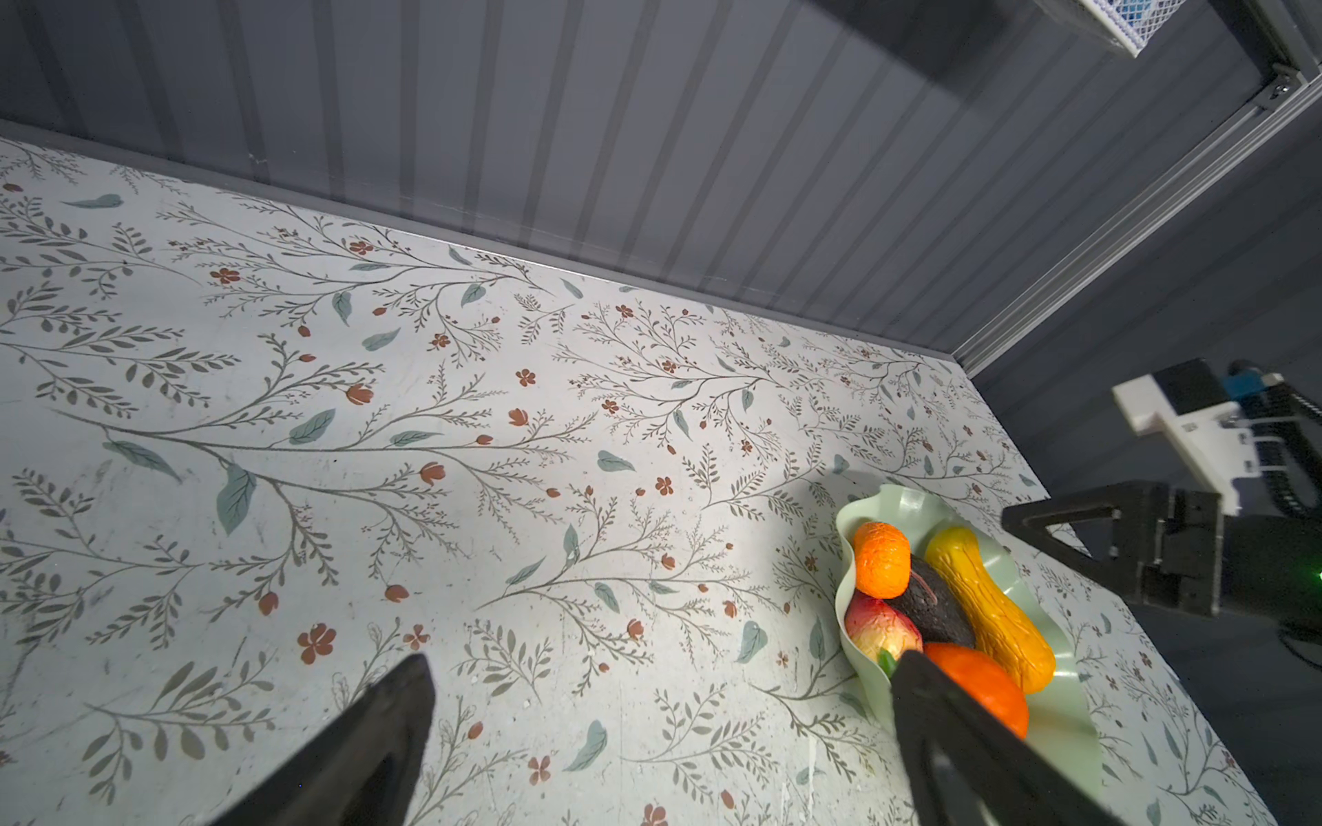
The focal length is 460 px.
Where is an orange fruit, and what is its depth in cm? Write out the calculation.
Position in the image: (878, 540)
Endpoints: (855, 560), (909, 560)
Size in the image = 909 − 855 = 54 px
True size ≈ 4.0 cm
Distance = focal length × true size / size in the image = 460 × 4.0 / 54 = 34.1 cm
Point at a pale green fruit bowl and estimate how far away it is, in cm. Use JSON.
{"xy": [1062, 735], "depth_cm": 33.6}
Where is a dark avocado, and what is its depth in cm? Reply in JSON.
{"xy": [925, 604], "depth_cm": 36.3}
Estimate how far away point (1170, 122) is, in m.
0.546
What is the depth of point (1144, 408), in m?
0.300
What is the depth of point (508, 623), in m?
0.276
